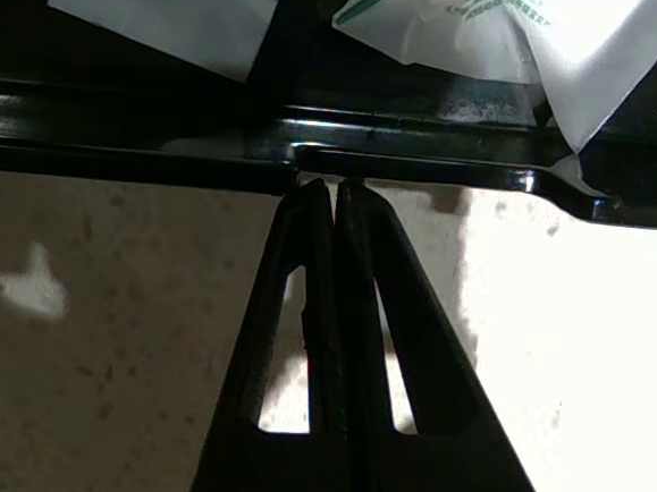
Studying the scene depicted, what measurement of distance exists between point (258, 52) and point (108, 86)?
0.032m

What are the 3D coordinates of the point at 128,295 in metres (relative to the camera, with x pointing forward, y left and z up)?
(0.175, 0.048, -0.012)

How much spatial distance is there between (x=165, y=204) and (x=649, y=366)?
135mm

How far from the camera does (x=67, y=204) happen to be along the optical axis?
165mm

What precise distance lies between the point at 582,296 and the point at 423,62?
8.0 cm

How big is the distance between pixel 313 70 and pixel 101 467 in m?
0.116

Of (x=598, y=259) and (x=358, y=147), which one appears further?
(x=598, y=259)

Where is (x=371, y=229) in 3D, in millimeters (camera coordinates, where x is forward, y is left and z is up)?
(123, -7, 3)

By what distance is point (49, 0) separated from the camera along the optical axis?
143mm

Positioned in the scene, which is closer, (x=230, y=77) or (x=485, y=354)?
(x=230, y=77)

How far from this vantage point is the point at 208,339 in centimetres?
18.2

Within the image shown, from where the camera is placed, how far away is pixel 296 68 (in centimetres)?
15.2

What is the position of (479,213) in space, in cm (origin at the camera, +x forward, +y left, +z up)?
(18.2, -3.6, 0.8)

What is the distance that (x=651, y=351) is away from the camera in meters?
0.202

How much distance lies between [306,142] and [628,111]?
7.1 cm

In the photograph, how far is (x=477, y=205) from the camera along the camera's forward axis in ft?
0.593

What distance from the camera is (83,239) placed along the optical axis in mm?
168

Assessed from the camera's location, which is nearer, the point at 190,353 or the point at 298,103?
the point at 298,103

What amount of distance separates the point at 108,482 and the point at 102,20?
11.8cm

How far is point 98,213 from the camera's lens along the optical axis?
0.167m

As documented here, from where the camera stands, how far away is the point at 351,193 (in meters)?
0.130
